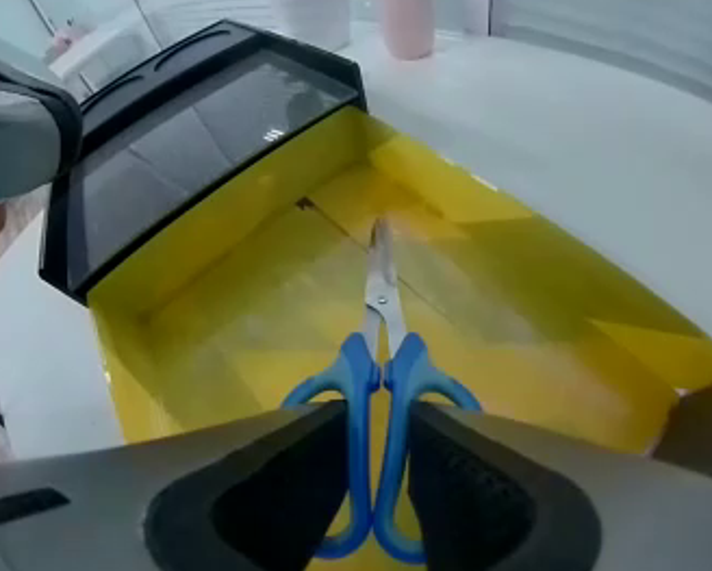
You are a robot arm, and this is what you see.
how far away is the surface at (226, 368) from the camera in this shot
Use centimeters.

~17.3 centimeters

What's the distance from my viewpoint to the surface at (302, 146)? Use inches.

~7.1 inches

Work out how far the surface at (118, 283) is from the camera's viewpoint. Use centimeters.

~16.3 centimeters

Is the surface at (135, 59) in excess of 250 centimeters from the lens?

no

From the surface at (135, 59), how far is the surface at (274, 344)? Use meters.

~1.614 meters

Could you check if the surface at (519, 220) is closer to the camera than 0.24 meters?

yes

